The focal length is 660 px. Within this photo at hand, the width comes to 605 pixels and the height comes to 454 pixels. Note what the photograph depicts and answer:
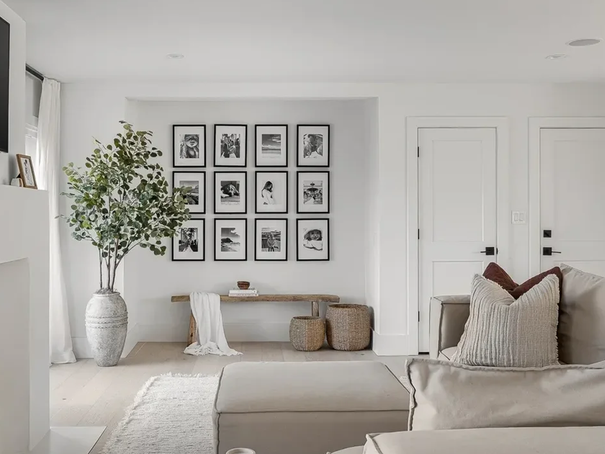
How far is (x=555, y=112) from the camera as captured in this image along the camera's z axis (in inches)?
240

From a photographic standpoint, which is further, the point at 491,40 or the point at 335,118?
the point at 335,118

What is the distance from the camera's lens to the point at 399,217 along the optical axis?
590 centimetres

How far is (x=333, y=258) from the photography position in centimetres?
651

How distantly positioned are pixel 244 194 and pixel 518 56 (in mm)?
2716

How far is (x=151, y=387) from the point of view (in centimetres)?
454

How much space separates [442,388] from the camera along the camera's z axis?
156 centimetres

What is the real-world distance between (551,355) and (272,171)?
3.73 metres

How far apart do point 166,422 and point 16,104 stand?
1.95m

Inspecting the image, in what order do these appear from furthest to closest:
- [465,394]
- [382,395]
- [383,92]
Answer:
[383,92], [382,395], [465,394]

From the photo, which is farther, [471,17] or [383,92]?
[383,92]

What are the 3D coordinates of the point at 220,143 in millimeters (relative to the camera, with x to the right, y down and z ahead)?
(-791, -804, 6317)

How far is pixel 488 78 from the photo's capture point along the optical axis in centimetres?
576

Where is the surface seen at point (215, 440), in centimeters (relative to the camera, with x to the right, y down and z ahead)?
(-38, 92, 285)

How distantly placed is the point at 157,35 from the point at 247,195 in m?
2.50

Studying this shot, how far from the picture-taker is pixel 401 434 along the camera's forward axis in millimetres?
1402

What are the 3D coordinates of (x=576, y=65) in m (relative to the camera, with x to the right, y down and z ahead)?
(2.09, -1.24, 5.32)

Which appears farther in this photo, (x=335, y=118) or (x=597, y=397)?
(x=335, y=118)

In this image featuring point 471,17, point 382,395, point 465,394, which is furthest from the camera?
point 471,17

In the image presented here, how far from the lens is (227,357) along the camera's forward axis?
5720 mm

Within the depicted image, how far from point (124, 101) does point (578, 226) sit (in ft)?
13.6

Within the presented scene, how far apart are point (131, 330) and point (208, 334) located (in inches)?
27.9

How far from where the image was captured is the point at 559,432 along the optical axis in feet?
4.72
